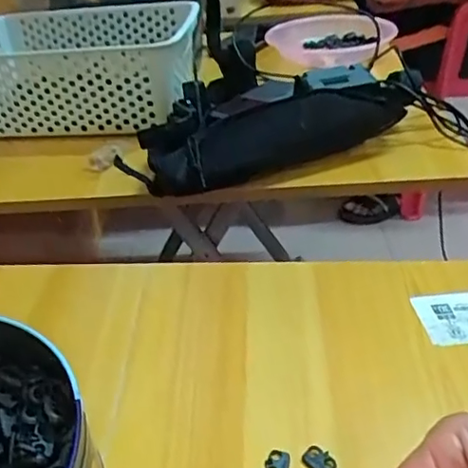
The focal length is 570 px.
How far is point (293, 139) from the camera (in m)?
0.57
